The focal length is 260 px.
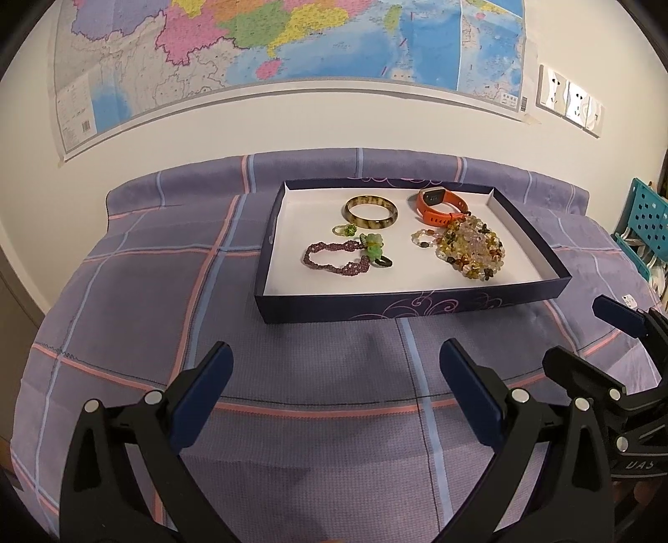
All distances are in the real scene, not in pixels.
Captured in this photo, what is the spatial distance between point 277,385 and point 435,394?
0.104 m

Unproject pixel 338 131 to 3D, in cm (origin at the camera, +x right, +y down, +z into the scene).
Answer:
(0.5, -20.5, 34.2)

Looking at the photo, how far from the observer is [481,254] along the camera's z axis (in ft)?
0.735

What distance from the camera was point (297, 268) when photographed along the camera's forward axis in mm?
227

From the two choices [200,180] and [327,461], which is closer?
[327,461]

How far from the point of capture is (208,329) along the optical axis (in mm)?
179

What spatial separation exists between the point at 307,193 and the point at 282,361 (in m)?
0.213

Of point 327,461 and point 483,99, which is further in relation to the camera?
point 483,99

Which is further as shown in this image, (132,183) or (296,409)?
(132,183)

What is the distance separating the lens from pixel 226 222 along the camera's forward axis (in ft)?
0.934

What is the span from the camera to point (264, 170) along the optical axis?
35.2 cm

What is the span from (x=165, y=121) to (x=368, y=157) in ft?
1.105

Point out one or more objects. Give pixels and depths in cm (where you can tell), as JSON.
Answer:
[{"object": "brown-striped bangle", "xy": [370, 212]}, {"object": "wall", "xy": [292, 109], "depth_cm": 31.5}, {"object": "teal crate", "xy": [643, 226]}, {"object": "orange watch", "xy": [439, 206]}, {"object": "shallow dark blue box lid", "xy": [401, 307], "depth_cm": 18.1}, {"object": "small green ring", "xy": [345, 230]}]

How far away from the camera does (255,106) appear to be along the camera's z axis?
30.6cm

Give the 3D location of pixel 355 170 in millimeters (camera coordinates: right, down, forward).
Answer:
(29, -148, 361)

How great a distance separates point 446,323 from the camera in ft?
0.616

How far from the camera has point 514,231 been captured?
0.894 ft

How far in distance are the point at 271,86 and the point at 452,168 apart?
0.303m
